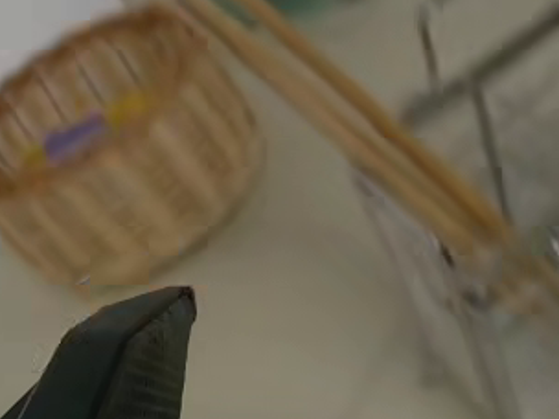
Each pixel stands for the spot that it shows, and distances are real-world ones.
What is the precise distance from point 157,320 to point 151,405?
0.010m

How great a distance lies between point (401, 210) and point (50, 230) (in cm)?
27.5

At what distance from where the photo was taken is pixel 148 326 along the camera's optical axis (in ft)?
0.268

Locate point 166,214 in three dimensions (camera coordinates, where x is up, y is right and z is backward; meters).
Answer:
(-0.003, -0.071, -0.468)

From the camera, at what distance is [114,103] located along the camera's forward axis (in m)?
0.589

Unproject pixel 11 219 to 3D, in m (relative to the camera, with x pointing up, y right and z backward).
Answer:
(-0.007, -0.167, -0.467)

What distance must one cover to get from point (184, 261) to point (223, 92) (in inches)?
4.51

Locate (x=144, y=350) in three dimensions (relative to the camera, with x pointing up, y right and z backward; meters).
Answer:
(-0.015, -0.015, -0.079)

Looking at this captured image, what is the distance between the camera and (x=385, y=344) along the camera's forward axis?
0.369 m

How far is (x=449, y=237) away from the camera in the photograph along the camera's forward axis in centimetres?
25.8

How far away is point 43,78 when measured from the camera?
22.80 inches

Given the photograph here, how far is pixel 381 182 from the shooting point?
268mm

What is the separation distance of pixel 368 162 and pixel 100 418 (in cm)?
20.7

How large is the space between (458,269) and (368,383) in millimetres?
130

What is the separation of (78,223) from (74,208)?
12 mm

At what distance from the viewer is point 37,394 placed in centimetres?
6.9

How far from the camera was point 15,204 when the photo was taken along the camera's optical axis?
457mm

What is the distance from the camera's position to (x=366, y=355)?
36.9 cm
